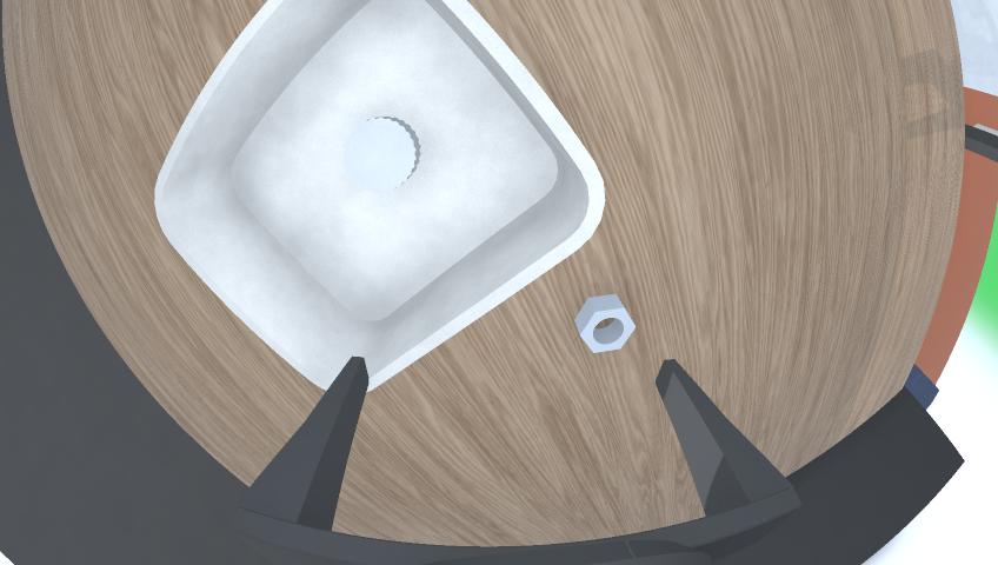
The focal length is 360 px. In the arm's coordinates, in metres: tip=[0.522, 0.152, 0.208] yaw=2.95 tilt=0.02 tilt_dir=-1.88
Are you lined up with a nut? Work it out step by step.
Nut: pixel (607, 333)
Where the gripper would land: (503, 239)
Offset right in the picture: about 0.072 m
Offset up in the picture: about -0.060 m
Picture right, in the arm's axes = (cos(yaw), sin(yaw)) = (cos(2.95), sin(2.95)) = (-0.982, 0.190)
Picture up, in the arm's axes = (-sin(yaw), cos(yaw)) = (-0.190, -0.982)
Move = offset right * picture right + offset up * picture up = 0.072 * (-0.982, 0.190) + (-0.060) * (-0.190, -0.982) = (-0.059, 0.073) m
Target = tip + move = (0.522, 0.152) + (-0.059, 0.073) = (0.463, 0.225) m
Distance to move = sqrt((-0.059)^2 + 0.073^2) = 0.094 m
Lined up (within 0.02 m)? 0.094 >= 0.02, so no
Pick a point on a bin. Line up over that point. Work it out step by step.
Bin: pixel (344, 240)
Where the gripper would land: (503, 239)
Offset right in the picture: about -0.092 m
Offset up in the picture: about -0.002 m
Picture right, in the arm's axes = (cos(yaw), sin(yaw)) = (cos(2.95), sin(2.95)) = (-0.982, 0.190)
Picture up, in the arm's axes = (-sin(yaw), cos(yaw)) = (-0.190, -0.982)
Move = offset right * picture right + offset up * picture up = -0.092 * (-0.982, 0.190) + (-0.002) * (-0.190, -0.982) = (0.091, -0.016) m
Target = tip + move = (0.522, 0.152) + (0.091, -0.016) = (0.613, 0.136) m
Distance to move = sqrt(0.091^2 + (-0.016)^2) = 0.092 m
Already lined up (within 0.02 m)? 0.092 >= 0.02, so no
